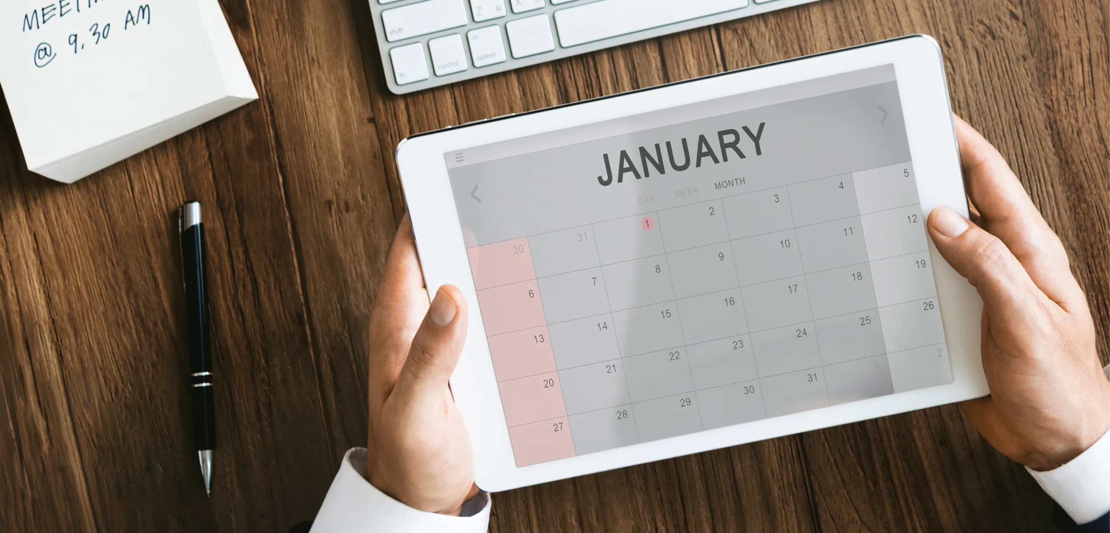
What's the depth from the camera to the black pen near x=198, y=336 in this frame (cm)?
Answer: About 38.1 cm.
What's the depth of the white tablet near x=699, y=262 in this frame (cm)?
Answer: About 32.2 cm.
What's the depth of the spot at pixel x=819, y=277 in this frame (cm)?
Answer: About 32.2 cm.
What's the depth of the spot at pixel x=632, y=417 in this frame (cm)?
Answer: About 32.9 cm.
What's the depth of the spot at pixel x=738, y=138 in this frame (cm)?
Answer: About 31.5 cm.
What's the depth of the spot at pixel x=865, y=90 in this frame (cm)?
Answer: About 31.2 cm.
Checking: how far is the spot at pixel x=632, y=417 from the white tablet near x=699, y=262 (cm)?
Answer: About 7.3 cm.
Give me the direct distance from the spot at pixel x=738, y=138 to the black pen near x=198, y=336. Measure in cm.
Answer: About 28.0 cm.
